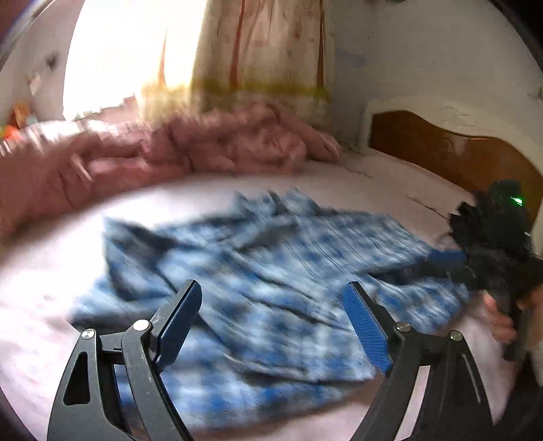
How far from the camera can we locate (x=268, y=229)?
0.371 meters

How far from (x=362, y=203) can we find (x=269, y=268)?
1.297 feet

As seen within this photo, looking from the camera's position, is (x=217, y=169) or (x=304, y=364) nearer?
(x=304, y=364)

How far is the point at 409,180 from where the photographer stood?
2.185 ft

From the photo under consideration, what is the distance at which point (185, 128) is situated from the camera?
0.602 m

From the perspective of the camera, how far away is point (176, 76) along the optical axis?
33.28 inches

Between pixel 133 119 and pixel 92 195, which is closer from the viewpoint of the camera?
pixel 92 195

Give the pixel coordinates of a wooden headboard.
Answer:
(451, 156)

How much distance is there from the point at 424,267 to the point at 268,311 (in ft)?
0.872

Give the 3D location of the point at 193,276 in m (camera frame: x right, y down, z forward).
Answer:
(-0.103, 0.068, 0.266)

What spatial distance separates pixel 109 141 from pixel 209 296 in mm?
636

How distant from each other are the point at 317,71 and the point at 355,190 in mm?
837

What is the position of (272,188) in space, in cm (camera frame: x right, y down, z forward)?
(0.9, -10.7, 58.7)

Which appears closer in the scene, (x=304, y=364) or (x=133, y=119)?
(x=304, y=364)

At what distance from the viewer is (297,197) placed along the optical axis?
1.638ft

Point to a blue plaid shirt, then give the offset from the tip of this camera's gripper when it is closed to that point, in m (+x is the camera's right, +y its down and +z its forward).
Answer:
[272, 278], offset (0.004, 0.036, 0.148)

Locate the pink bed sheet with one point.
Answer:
(41,305)

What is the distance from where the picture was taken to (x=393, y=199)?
61.0cm

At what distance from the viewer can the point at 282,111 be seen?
87.9cm

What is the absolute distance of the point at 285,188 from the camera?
60.0 cm
